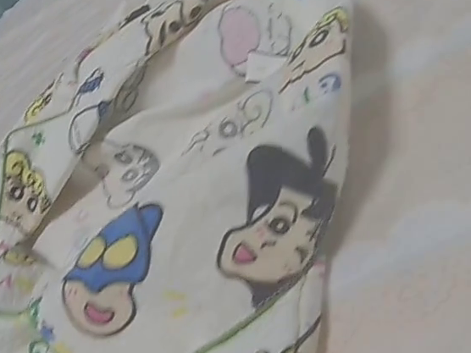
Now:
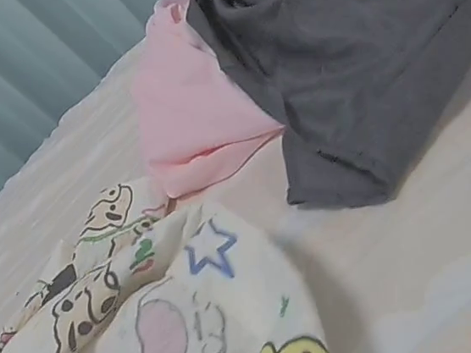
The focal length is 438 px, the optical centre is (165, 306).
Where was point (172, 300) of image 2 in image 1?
[251, 8]
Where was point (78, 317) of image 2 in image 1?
[170, 18]
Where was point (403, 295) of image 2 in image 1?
[429, 26]
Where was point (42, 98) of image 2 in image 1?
out of view
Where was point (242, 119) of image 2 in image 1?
out of view
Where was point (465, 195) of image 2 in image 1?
out of view
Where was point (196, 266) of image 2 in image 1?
out of view
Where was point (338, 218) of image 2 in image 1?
out of view
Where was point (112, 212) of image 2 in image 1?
out of view
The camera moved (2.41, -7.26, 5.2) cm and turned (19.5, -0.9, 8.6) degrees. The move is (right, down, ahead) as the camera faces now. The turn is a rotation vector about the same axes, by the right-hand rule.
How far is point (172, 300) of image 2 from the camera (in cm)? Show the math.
Same point in image 1: (251, 8)
Lens distortion: too large to triangulate
Depth ~ 16.1 cm
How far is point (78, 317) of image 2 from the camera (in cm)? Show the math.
Same point in image 1: (170, 18)
Lens distortion: too large to triangulate
Depth ~ 17.5 cm
